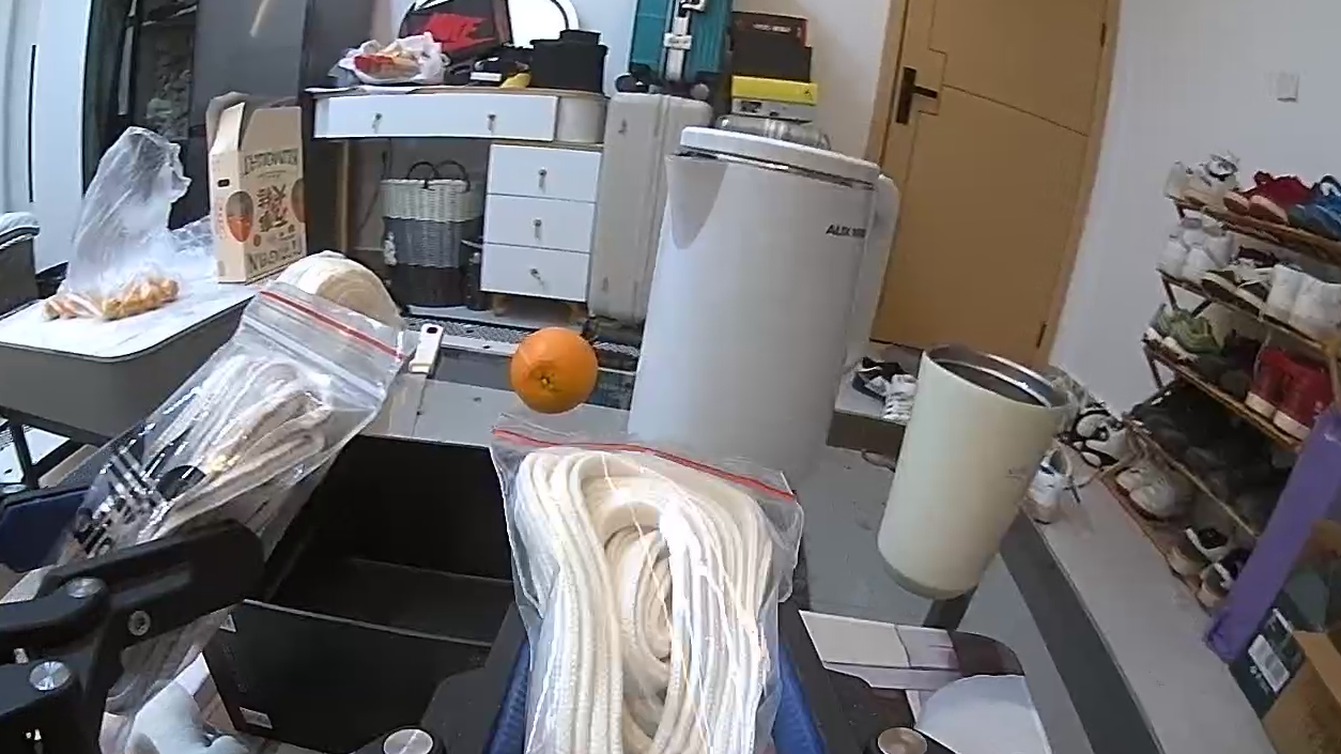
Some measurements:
(1) To grasp the orange at (553, 373), what opening width is needed (cm)?
Solution: 6.3 centimeters
(2) What's the as-the-crow-flies distance from the white appliance at (772, 248) to the orange at (553, 373) (cm)?
Solution: 18.3 centimeters
